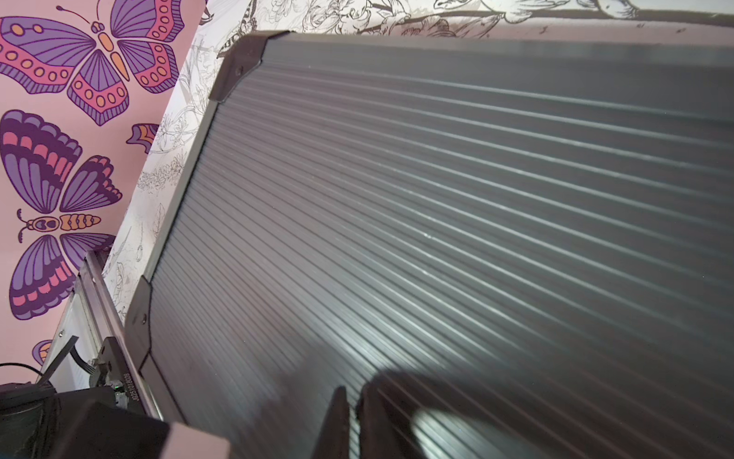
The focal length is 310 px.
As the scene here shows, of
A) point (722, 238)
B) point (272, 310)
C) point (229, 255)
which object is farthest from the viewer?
point (229, 255)

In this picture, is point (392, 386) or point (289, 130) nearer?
point (392, 386)

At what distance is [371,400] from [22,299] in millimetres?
722

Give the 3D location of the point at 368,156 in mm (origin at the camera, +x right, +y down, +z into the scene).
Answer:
(0, -25, 116)

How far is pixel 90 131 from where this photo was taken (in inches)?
19.05

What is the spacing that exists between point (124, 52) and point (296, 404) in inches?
23.95

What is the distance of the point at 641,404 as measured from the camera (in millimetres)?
69

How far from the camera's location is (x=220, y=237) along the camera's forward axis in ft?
0.51

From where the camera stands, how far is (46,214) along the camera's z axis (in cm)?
48.4

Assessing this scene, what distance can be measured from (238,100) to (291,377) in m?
0.14

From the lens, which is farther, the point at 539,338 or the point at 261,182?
the point at 261,182

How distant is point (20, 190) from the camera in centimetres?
45.0

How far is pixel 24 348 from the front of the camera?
530mm

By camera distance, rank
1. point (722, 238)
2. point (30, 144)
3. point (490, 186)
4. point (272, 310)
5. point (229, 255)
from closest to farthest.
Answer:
point (722, 238), point (490, 186), point (272, 310), point (229, 255), point (30, 144)

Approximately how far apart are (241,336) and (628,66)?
0.508 ft

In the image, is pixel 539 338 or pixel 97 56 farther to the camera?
pixel 97 56

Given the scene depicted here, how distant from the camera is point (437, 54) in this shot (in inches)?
4.26

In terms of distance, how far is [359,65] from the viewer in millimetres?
127

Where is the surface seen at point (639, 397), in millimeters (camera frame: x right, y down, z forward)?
(58, 33, 69)

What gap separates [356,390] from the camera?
101 mm

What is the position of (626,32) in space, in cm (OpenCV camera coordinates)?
(13.2, -9.4, 16.5)

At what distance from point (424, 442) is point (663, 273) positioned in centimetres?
6.8

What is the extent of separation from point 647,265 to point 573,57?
0.05 m
